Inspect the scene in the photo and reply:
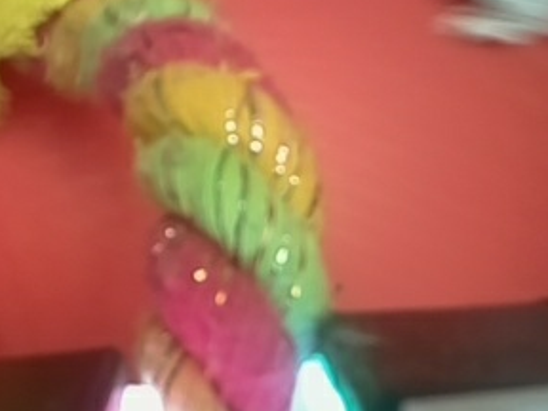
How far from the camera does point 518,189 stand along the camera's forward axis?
15.2 centimetres

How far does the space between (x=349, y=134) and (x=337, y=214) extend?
1.9cm

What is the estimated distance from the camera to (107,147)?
0.134 m

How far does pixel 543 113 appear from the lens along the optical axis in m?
0.154

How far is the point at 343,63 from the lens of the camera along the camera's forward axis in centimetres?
14.6

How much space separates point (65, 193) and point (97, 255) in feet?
0.050

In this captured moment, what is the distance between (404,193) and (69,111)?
0.078 m

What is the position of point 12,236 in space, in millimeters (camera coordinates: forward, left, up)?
(130, 55, -7)

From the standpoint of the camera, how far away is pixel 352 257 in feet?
0.469

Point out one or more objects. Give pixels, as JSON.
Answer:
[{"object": "rope", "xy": [223, 341]}]

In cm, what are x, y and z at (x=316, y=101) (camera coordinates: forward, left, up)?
(14.4, -1.0, 2.4)

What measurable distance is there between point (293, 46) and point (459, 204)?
0.175 ft

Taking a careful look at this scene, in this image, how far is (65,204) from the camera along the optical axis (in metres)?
0.132

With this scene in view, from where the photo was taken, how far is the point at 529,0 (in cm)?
14.6

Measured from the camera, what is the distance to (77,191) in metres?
0.133
